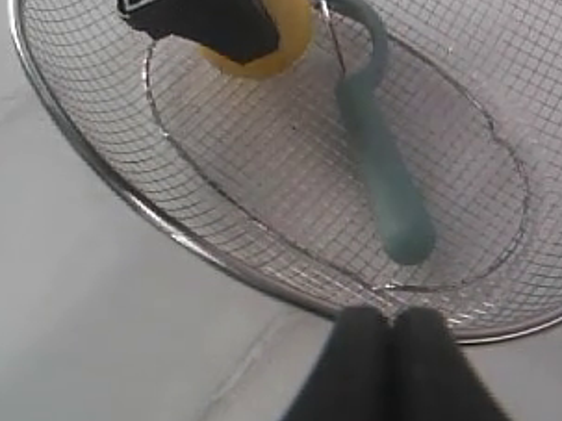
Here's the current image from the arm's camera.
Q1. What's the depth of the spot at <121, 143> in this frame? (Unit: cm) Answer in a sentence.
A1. Along the camera's viewing axis, the spot at <121, 143> is 44.2cm out.

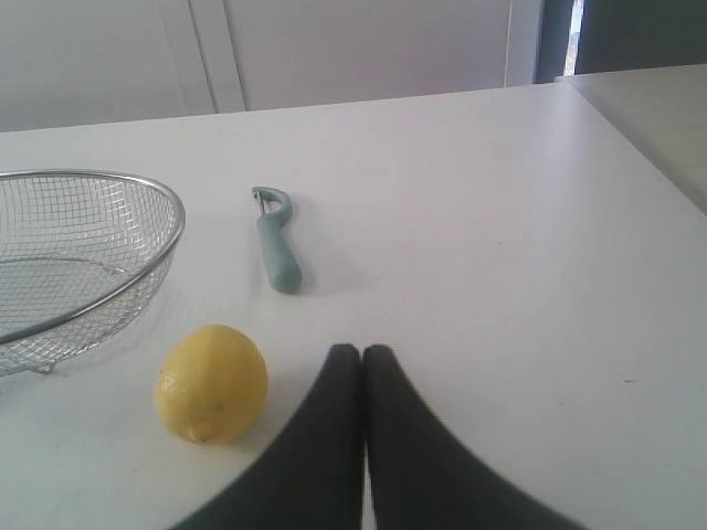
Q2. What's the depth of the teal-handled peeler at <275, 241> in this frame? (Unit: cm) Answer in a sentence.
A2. Along the camera's viewing axis, the teal-handled peeler at <275, 241> is 44.0cm out.

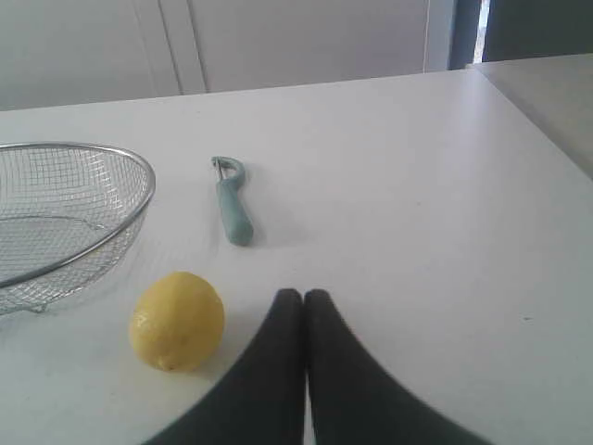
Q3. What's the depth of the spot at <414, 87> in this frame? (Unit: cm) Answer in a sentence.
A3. Along the camera's viewing axis, the spot at <414, 87> is 67.6cm out.

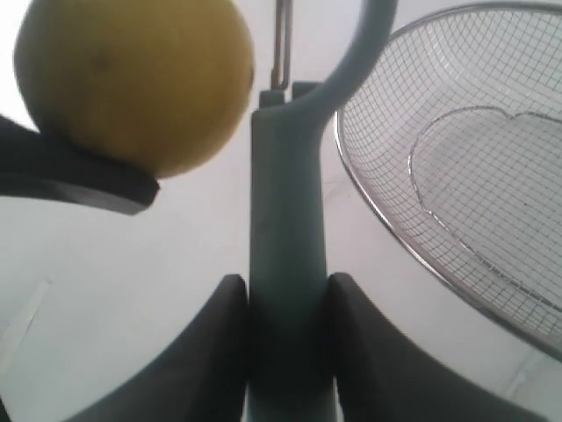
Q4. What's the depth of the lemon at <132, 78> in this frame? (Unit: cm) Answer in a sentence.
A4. Along the camera's viewing axis, the lemon at <132, 78> is 9.4cm out.

